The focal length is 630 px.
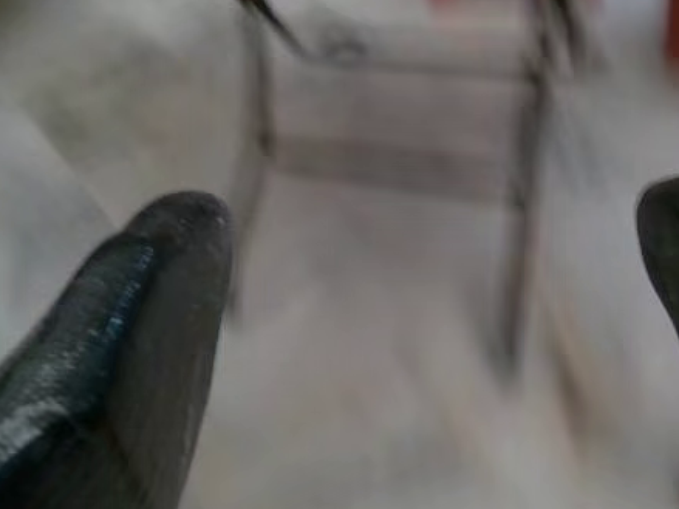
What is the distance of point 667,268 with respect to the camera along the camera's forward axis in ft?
0.297

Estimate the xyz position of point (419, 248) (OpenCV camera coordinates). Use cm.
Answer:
(12.0, -1.1, 95.1)

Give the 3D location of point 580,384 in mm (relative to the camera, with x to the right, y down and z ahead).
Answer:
(307, 166, 791)

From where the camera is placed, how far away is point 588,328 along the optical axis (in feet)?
2.674

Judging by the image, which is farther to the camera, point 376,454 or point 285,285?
point 285,285

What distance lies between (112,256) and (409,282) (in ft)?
2.837

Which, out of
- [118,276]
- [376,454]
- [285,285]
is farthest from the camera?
[285,285]

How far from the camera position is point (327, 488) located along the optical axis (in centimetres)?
82.8

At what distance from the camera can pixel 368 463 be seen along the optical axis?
82.6 cm

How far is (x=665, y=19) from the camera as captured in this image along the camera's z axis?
93.5cm

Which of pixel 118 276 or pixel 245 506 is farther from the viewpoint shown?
pixel 245 506

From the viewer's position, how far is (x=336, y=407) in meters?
0.870

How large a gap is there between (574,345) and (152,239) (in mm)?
818

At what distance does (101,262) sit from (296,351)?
87.2 cm

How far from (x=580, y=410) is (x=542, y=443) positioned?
0.210ft

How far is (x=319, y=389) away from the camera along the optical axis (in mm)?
891

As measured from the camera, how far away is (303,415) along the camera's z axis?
880mm

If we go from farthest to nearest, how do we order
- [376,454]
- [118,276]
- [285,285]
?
[285,285] > [376,454] > [118,276]

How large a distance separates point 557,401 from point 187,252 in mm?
795

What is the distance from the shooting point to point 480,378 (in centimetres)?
82.9

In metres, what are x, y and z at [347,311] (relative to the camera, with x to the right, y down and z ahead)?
(0.009, 0.083, 0.936)

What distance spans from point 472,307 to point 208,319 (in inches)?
32.14
